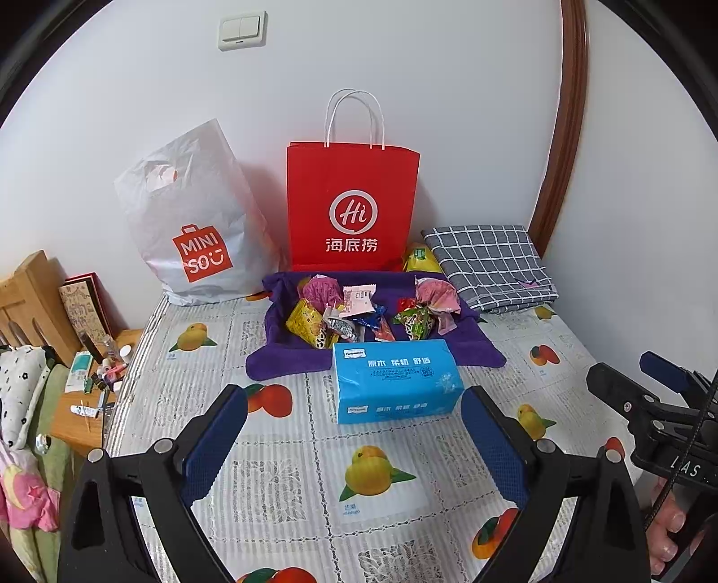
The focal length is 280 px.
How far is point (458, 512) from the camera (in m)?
0.23
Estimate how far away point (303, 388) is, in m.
0.35
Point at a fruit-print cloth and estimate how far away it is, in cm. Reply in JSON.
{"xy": [273, 509], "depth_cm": 22.2}
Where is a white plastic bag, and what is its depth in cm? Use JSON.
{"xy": [198, 227], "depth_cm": 36.9}
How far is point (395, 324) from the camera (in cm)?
46.2
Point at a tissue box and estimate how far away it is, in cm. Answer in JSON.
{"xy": [404, 379], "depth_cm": 30.5}
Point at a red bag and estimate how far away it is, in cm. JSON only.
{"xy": [350, 195], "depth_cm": 43.4}
